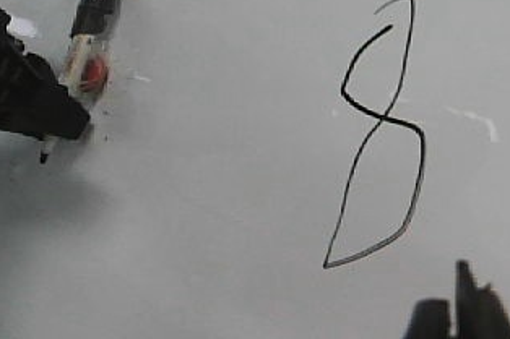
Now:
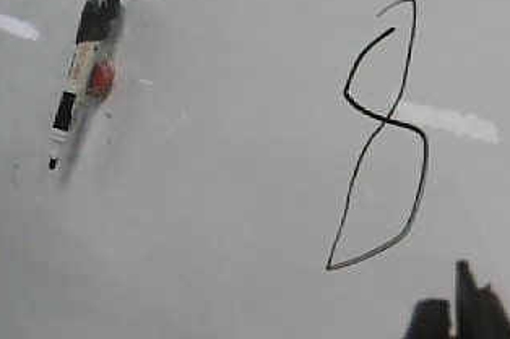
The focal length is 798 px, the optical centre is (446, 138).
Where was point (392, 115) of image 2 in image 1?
[389, 113]
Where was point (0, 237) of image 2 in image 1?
out of view
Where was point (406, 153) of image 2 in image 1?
[404, 151]
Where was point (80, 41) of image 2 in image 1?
[74, 34]
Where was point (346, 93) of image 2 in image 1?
[344, 90]
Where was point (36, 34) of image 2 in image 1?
[33, 31]
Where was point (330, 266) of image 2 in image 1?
[327, 264]
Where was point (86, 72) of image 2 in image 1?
[80, 65]
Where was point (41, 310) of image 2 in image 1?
[37, 308]
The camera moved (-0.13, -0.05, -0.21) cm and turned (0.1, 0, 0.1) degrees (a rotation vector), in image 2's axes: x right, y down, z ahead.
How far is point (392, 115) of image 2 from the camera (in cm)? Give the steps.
In image 1: (389, 113)
Lens distortion: small
With the camera's turn undone = (389, 113) rotated by (-0.1, 0, -0.1) degrees = (389, 114)
Shift in x = 389 − 392 = -3 px, too small to triangulate
Depth ≈ 47.7 cm
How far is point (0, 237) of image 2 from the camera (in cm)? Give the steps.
In image 1: out of view, so can't triangulate
Depth ≈ 63.0 cm
